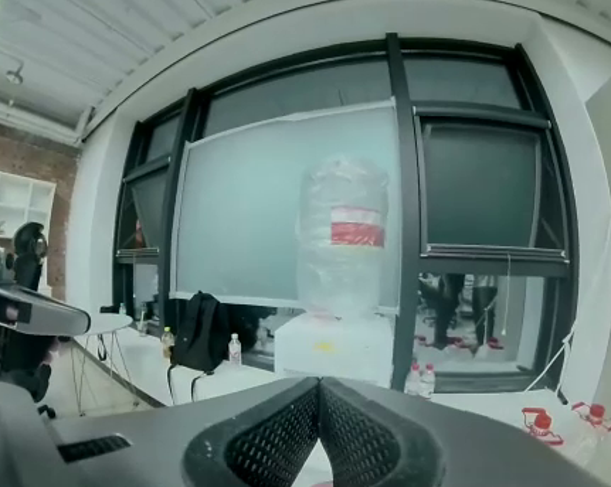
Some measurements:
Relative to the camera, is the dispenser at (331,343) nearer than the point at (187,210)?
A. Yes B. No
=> A
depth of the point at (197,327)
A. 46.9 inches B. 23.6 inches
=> A
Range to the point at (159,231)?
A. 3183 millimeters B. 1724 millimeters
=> B
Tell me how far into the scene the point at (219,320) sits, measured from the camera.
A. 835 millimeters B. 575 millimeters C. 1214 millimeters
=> C
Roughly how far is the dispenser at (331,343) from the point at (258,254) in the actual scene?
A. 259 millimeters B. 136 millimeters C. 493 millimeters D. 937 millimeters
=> D
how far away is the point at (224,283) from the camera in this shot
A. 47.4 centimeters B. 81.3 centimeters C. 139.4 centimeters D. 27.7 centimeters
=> C
